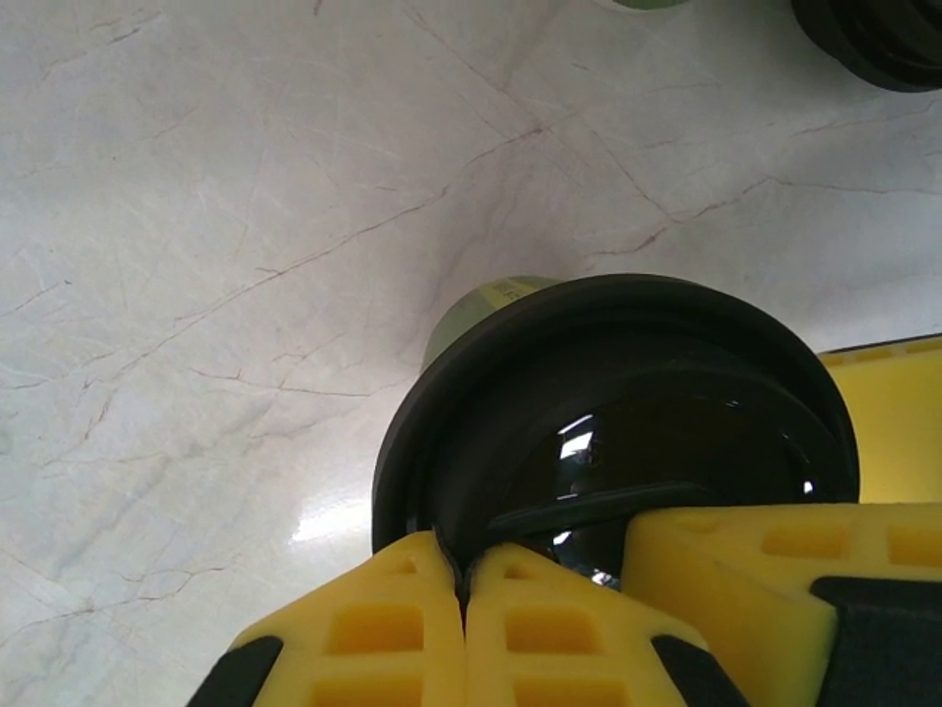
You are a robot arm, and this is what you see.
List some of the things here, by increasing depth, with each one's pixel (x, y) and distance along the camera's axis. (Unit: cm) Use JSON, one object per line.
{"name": "black round lid", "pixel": [571, 411], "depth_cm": 8.4}
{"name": "black round lid", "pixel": [883, 46], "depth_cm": 16.4}

